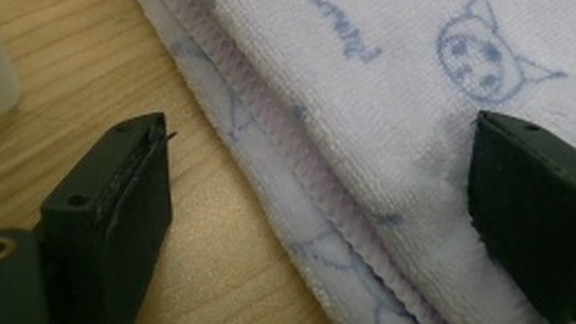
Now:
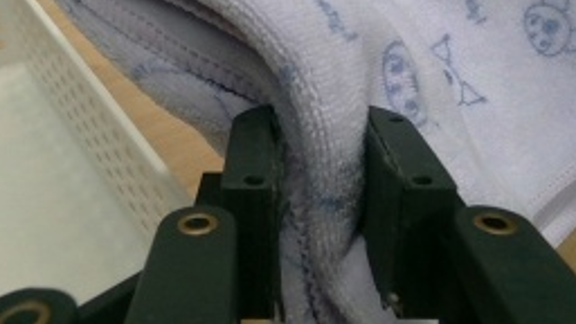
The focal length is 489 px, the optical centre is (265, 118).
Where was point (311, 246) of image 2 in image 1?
moved
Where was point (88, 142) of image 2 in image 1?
out of view
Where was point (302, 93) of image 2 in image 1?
moved
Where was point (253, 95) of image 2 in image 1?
moved
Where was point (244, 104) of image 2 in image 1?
moved
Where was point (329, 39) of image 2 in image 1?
moved
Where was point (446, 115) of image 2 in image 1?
moved
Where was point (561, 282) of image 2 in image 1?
on the gripper
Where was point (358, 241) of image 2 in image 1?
moved
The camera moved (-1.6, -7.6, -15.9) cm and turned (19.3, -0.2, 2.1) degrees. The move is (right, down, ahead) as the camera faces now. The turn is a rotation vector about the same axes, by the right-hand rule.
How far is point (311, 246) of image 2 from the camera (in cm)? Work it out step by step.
In image 1: it moved, so can't triangulate
Estimated depth: about 9.3 cm
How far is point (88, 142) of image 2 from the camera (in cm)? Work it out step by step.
In image 1: out of view, so can't triangulate
Estimated depth: about 31.2 cm
